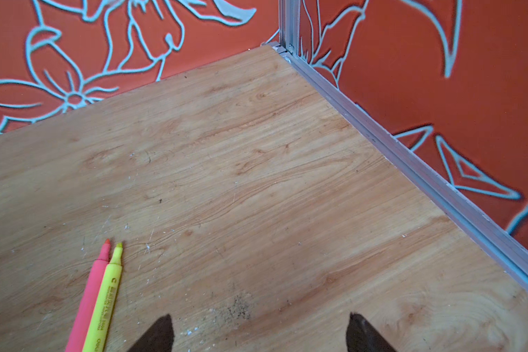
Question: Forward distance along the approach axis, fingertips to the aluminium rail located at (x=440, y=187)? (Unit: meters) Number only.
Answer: 0.231

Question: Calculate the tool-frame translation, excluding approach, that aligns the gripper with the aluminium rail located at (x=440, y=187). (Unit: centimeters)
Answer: right 25.5, then down 5.1

